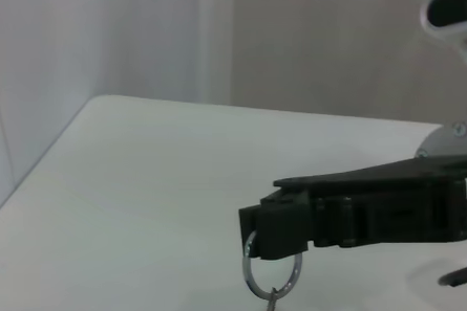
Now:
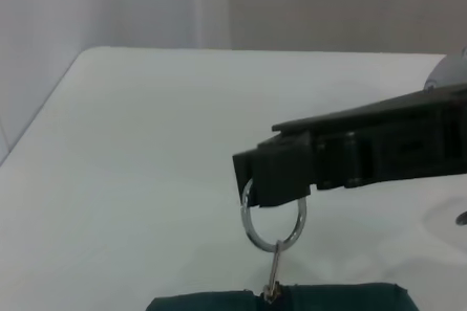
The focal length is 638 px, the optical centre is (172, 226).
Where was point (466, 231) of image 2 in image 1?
[448, 292]
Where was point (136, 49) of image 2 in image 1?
[144, 99]
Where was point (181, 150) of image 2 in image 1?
[181, 197]
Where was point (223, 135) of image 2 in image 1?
[222, 185]
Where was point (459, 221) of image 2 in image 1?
[441, 281]
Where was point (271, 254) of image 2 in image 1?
[266, 302]
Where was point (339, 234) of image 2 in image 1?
[329, 286]
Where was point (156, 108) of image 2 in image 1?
[160, 155]
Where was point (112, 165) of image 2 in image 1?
[114, 207]
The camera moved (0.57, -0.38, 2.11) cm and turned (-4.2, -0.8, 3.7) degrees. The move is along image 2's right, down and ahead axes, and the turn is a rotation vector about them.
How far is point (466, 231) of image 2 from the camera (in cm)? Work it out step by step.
In image 1: (448, 292)
Lens distortion: small
With the camera's turn undone = (448, 292) rotated by (4.2, 0.8, -3.7) degrees = (460, 227)
Shift in x = 460 - 466 = -6 px, too small to triangulate
Estimated depth: about 50.8 cm
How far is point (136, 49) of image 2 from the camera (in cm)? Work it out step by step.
In image 1: (144, 99)
Lens distortion: small
With the camera's turn undone = (144, 99) rotated by (4.2, 0.8, -3.7) degrees = (143, 52)
Shift in x = 143 - 136 = 7 px, too small to triangulate
Estimated depth: about 74.9 cm
